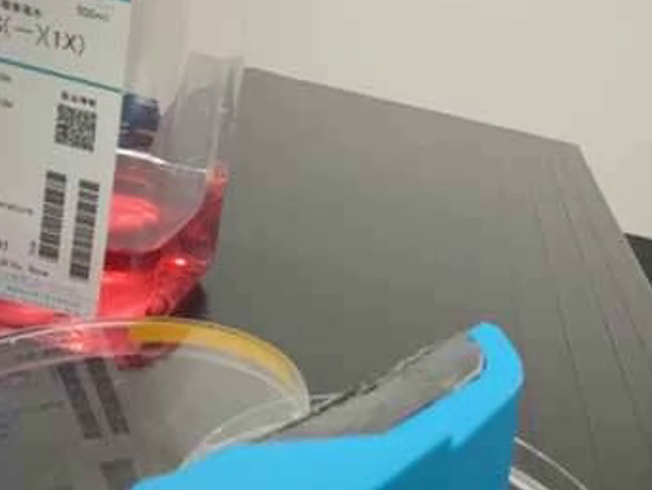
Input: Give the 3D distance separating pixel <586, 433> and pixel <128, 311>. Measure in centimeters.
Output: around 11.7 centimeters
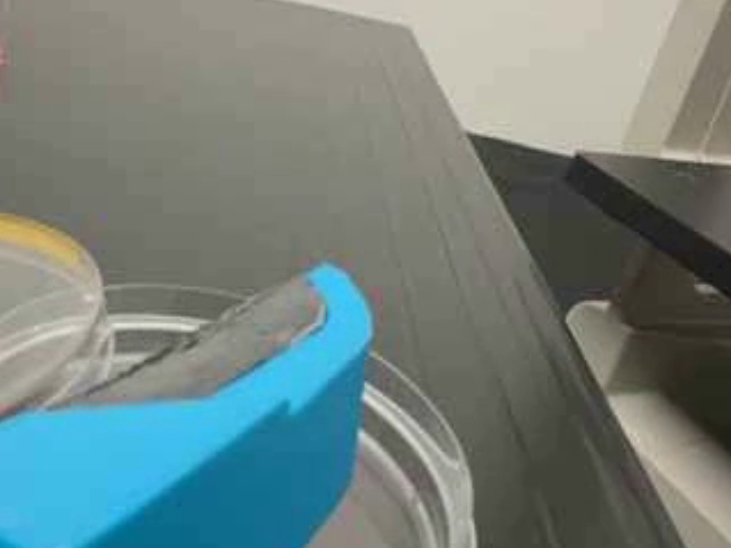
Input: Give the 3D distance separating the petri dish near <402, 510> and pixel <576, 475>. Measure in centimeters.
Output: around 4.7 centimeters
